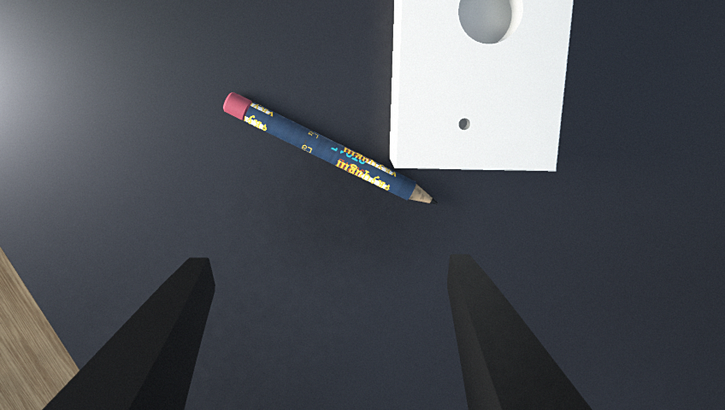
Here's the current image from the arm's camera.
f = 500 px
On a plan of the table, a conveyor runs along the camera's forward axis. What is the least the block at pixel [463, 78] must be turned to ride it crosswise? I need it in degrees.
89°.
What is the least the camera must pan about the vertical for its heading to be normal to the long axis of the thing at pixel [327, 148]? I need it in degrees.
26°.
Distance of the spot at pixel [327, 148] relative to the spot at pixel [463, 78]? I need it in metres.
0.07 m.
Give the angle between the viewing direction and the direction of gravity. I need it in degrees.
12°.
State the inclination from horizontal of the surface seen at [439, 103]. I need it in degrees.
0°.
